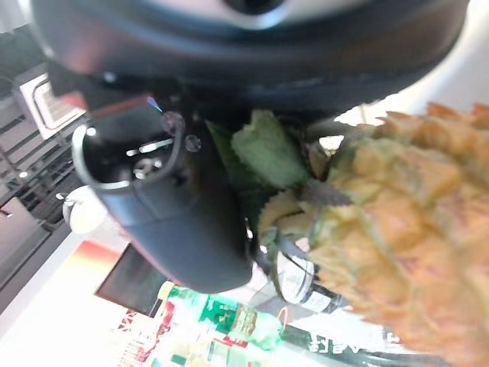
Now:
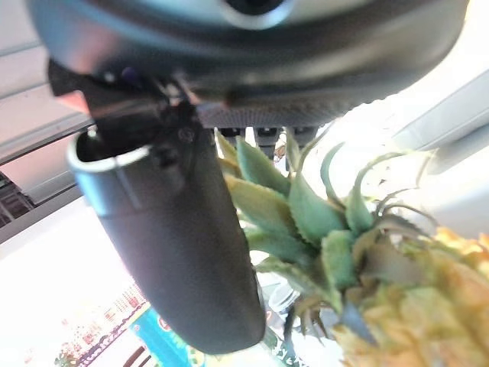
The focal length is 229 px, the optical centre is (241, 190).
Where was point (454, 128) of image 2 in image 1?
hidden
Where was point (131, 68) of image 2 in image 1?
on the gripper
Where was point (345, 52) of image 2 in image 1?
on the gripper
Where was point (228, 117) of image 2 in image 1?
moved
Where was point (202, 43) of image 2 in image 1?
on the gripper
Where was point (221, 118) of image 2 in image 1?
moved
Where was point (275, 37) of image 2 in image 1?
on the gripper
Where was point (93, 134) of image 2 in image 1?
on the gripper
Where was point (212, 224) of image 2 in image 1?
on the gripper
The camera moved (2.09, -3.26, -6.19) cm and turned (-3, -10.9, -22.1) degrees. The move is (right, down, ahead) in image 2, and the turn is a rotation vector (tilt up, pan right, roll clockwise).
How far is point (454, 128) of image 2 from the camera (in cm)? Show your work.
In image 1: hidden, so can't triangulate
Depth by eye ≈ 41.2 cm
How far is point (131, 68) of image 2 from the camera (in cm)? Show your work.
In image 1: it moves with the camera, so can't triangulate
Depth by eye ≈ 4.8 cm
